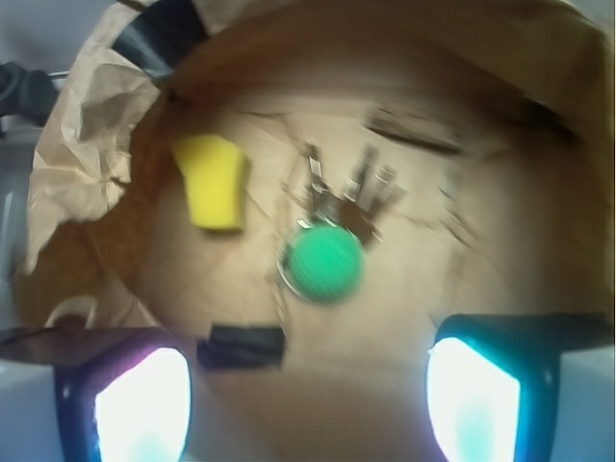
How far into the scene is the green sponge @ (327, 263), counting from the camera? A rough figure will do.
approximately 173 millimetres
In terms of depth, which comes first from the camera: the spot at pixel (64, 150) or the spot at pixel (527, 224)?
the spot at pixel (64, 150)
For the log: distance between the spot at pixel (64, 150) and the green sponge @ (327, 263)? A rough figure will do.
approximately 131 millimetres
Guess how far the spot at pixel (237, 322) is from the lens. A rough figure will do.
approximately 202 millimetres
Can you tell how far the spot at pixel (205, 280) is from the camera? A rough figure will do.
approximately 207 millimetres
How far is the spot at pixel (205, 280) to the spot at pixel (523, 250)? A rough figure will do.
approximately 201 millimetres
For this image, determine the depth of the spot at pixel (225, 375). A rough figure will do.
approximately 197 millimetres
